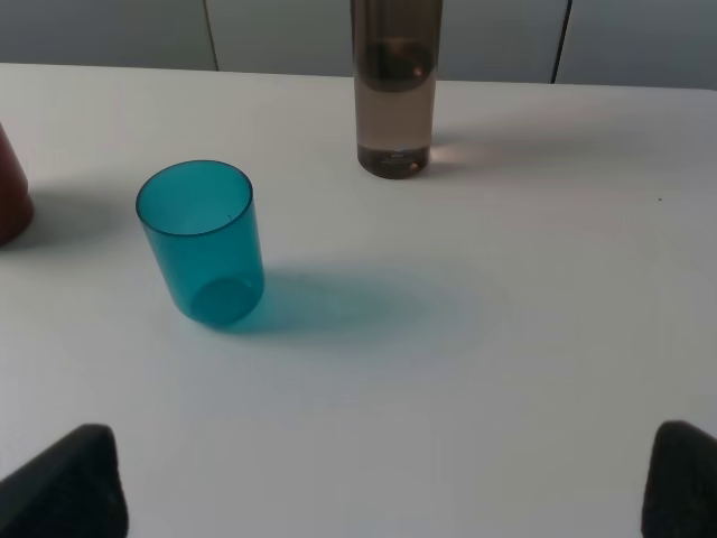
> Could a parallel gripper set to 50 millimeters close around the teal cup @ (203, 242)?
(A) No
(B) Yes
(A)
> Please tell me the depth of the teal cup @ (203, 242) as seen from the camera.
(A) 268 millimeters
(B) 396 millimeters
(B)
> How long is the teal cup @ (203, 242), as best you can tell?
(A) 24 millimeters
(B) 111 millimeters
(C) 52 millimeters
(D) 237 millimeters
(B)
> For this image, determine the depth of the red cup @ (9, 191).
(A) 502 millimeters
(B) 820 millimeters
(A)
